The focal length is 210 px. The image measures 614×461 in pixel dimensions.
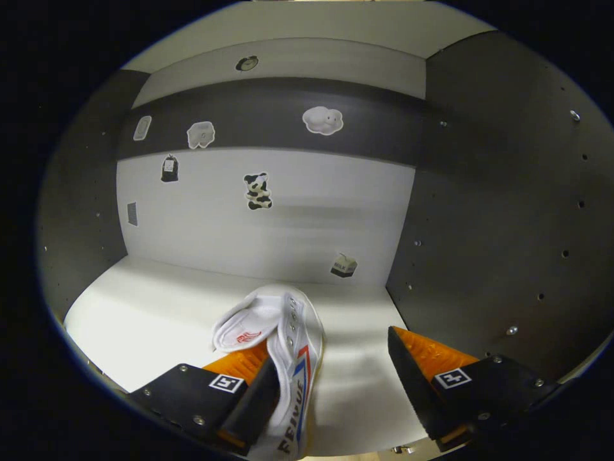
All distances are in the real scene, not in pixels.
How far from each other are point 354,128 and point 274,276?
266 mm

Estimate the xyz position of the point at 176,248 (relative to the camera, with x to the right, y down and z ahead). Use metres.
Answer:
(-0.224, 0.033, 0.295)

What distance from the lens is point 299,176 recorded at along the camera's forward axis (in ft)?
0.815

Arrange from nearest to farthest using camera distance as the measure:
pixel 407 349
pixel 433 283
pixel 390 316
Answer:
pixel 407 349 < pixel 433 283 < pixel 390 316

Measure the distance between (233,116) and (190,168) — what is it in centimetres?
9.8

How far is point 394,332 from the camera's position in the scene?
0.408 ft

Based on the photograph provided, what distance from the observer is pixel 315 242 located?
283 mm

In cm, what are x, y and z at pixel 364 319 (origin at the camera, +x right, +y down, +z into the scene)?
(7.2, 13.2, 23.6)

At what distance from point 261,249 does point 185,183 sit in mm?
161

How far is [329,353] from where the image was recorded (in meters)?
0.180

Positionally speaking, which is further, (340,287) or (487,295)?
(340,287)

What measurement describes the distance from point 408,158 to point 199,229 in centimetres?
32.0

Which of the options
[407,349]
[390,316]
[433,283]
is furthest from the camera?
[390,316]

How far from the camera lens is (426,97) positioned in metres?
0.190

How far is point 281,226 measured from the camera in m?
0.275

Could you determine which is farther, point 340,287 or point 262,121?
point 340,287

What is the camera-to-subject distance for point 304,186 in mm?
254

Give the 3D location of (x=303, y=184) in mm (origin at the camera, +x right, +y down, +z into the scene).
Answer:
(-5, -66, 253)

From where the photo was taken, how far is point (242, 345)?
108 millimetres

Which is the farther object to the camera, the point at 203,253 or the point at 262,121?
the point at 203,253

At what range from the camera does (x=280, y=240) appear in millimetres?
283

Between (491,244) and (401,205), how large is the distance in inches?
6.47

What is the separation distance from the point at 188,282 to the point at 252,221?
157mm
